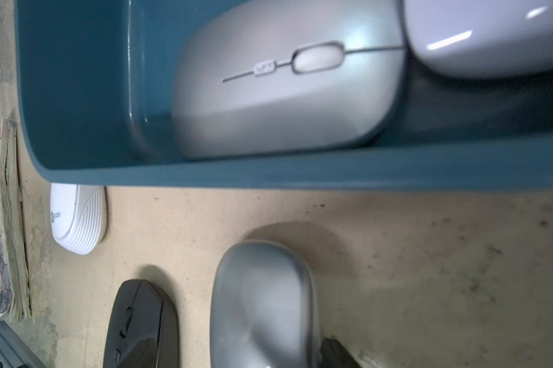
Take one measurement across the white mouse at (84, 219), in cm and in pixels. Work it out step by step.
Physical span ≈ 4.4 cm
Edges: (50, 218), (107, 220)
Span in the image = √((107 - 50)² + (220 - 218)²) = 57 px
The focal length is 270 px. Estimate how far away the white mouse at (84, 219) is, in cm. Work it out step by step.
Depth = focal length × physical span / span in the image = 270 × 4.4 / 57 = 20.8 cm
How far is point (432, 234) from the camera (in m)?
0.091
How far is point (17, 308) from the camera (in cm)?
35.6
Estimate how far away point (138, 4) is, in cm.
18.1
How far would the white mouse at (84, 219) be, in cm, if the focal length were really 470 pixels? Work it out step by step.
Depth = focal length × physical span / span in the image = 470 × 4.4 / 57 = 36.3 cm
